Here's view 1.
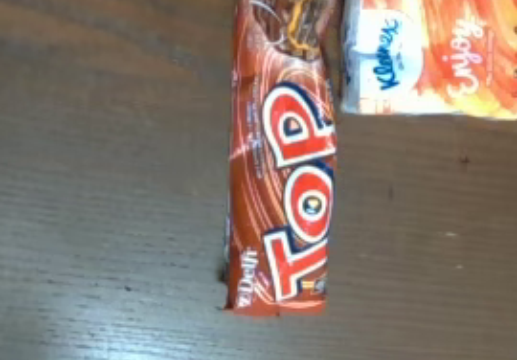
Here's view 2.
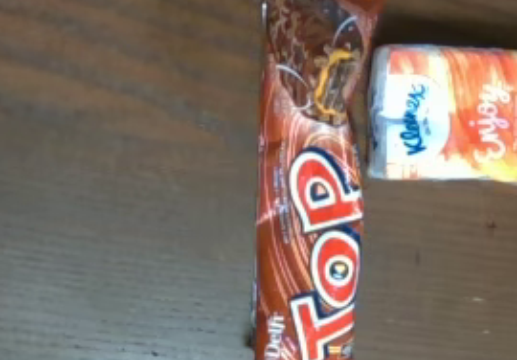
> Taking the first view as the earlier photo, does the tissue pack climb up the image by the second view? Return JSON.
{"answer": "no"}
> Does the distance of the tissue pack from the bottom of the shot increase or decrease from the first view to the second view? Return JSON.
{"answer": "decrease"}
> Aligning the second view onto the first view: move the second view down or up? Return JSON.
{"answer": "up"}
